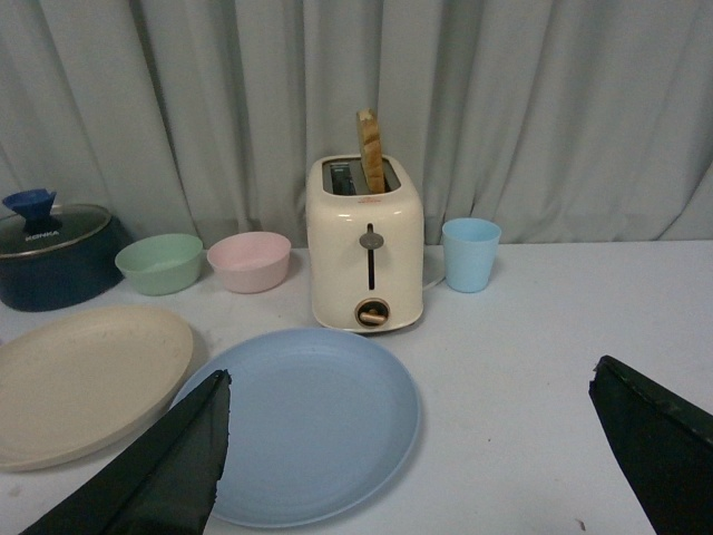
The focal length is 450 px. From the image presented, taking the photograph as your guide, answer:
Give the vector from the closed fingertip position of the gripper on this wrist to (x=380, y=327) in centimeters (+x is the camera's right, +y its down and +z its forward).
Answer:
(1.9, 4.0, 41.1)

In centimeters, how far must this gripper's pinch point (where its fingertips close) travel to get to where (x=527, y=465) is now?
33.9

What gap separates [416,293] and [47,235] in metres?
0.491

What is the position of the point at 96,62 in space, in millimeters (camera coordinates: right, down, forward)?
(-328, -264, 552)

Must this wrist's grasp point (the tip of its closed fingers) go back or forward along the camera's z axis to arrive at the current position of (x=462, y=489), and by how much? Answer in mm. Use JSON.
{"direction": "forward", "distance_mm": 257}

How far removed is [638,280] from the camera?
625 mm

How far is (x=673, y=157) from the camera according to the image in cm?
63.7

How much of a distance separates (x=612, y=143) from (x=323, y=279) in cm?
45.9

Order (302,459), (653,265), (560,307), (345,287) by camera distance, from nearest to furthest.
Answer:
(302,459)
(345,287)
(560,307)
(653,265)

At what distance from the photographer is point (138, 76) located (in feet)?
1.865

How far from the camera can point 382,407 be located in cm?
42.5

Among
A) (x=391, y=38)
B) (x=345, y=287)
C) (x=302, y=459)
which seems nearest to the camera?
(x=302, y=459)

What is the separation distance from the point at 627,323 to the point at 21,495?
2.114 feet

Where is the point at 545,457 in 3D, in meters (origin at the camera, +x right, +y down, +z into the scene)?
(0.163, 0.160, 0.382)

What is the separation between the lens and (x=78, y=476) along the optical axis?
374 millimetres

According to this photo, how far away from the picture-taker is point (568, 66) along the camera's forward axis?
1.852 feet

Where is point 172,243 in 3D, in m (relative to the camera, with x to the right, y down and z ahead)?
(-0.286, -0.045, 0.683)

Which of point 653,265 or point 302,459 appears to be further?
point 653,265

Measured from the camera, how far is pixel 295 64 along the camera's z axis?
0.561 meters

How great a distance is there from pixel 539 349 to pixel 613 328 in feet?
0.355

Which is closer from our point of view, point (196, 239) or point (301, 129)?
point (301, 129)

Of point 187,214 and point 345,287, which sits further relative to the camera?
point 187,214

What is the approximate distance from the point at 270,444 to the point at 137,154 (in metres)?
0.460

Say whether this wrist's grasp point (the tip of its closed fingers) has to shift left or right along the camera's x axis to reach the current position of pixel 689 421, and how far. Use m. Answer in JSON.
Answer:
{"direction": "right", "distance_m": 0.049}

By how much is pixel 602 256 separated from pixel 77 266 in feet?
2.487

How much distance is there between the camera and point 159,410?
1.389 ft

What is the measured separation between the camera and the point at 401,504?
34.7 centimetres
